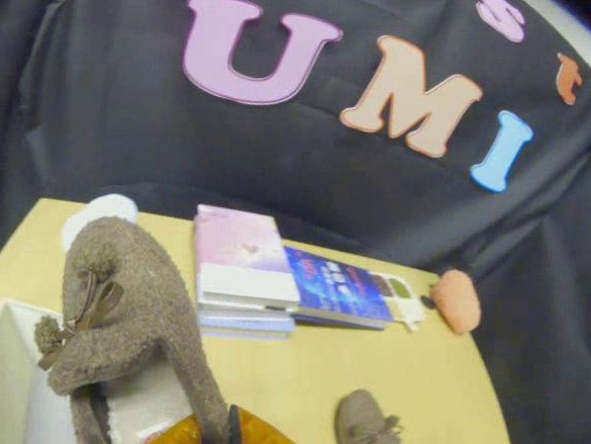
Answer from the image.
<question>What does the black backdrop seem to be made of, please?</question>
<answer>Fabric</answer>
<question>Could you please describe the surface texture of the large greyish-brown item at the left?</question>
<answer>It has a fuzzy, nubbly texture.</answer>
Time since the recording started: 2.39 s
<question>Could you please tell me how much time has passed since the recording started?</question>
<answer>2.39 s</answer>
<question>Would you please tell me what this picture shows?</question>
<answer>A yellowish table holds some books, a fuzzy greyish-brown item and a few other things, in front of a black backdrop decorated with colourful letters.</answer>
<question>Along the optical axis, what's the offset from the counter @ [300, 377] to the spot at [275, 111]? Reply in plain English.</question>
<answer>Looks like 26.0 centimetres.</answer>
